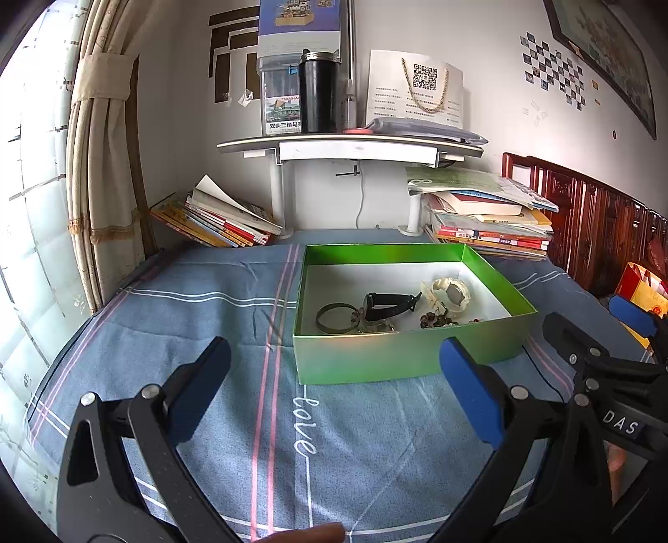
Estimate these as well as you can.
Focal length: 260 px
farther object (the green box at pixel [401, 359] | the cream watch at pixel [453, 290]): the cream watch
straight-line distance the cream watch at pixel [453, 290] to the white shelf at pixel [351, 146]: 26.4 cm
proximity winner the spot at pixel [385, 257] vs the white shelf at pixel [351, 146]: the white shelf at pixel [351, 146]
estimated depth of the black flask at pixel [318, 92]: 36.8 cm
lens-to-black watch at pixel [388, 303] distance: 35.6 cm
